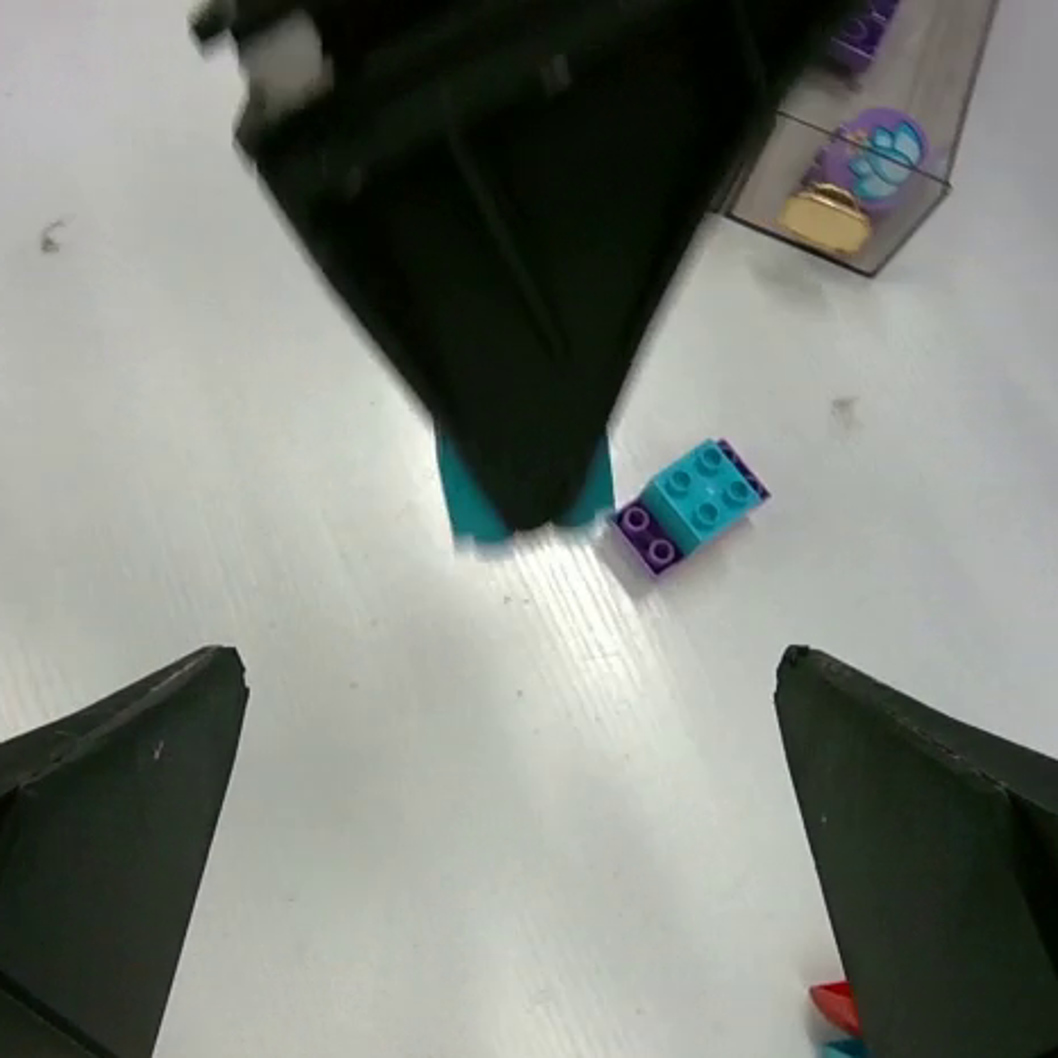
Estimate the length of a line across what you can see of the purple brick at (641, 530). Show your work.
Actual size ≈ 2.9 cm
Opposite edges: (625, 507), (669, 568)
Size in pixels = sqrt((669 - 625)^2 + (568 - 507)^2) = 75 px
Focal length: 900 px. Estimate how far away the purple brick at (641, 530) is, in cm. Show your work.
Distance = focal length * actual size / size in pixels = 900 * 2.9 / 75 = 34.8 cm
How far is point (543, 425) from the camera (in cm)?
15.2
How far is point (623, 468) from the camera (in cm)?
37.9
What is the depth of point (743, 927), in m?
0.33
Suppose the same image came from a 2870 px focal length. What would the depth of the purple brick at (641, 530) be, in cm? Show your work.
Distance = focal length * actual size / size in pixels = 2870 * 2.9 / 75 = 111.0 cm
